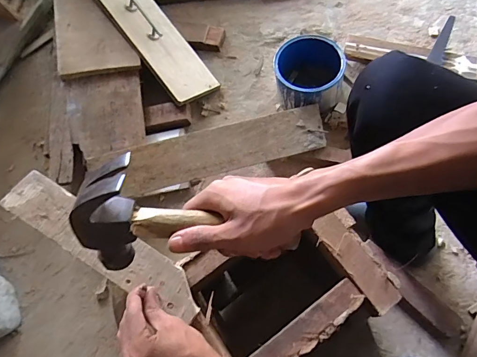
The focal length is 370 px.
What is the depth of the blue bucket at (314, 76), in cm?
86.2
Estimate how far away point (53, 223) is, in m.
0.459
